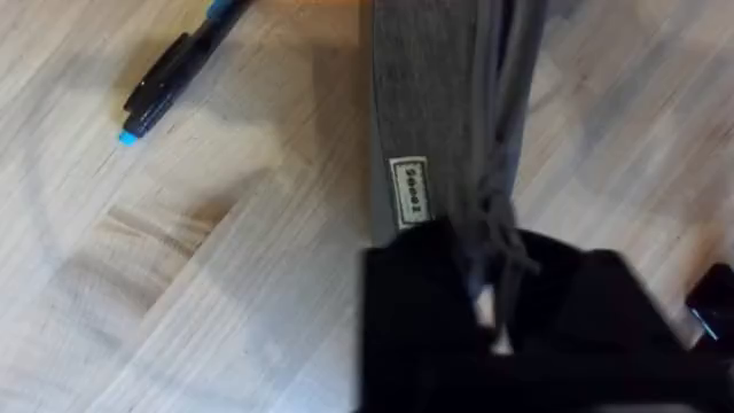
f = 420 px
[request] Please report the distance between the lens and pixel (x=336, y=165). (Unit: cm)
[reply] 23.8
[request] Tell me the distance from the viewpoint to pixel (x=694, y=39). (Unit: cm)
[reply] 29.5
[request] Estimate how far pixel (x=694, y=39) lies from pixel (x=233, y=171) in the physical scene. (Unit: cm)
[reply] 32.6
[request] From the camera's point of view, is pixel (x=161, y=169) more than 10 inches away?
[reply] Nope
